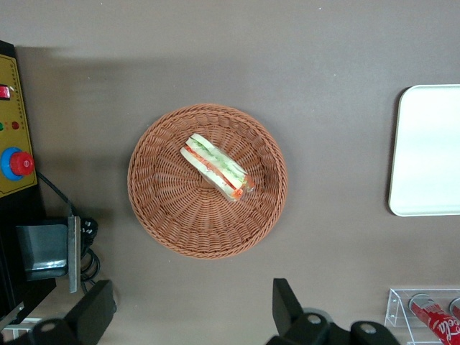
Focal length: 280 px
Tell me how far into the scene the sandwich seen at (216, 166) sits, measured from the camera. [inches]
18.0
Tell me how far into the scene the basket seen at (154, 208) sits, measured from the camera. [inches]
21.5
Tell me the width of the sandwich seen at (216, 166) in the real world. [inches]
2.0
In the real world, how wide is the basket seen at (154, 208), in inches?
11.5
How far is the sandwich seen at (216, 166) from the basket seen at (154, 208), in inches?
6.8
